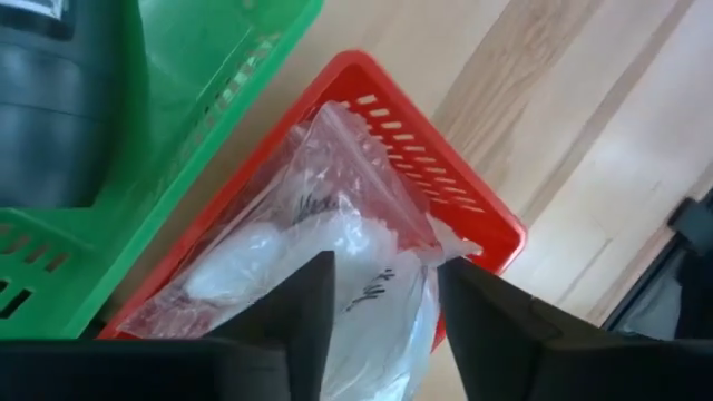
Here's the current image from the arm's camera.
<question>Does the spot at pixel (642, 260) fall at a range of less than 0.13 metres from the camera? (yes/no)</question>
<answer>no</answer>
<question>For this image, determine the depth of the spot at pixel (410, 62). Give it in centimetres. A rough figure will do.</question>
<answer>18 centimetres</answer>
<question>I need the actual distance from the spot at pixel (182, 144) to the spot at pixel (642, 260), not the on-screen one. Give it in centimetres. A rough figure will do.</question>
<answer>33 centimetres</answer>
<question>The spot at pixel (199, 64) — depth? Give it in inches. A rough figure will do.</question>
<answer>6 inches</answer>
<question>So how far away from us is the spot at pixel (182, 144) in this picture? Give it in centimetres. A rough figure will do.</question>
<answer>15 centimetres</answer>
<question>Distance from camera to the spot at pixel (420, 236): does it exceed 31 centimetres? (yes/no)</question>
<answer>no</answer>
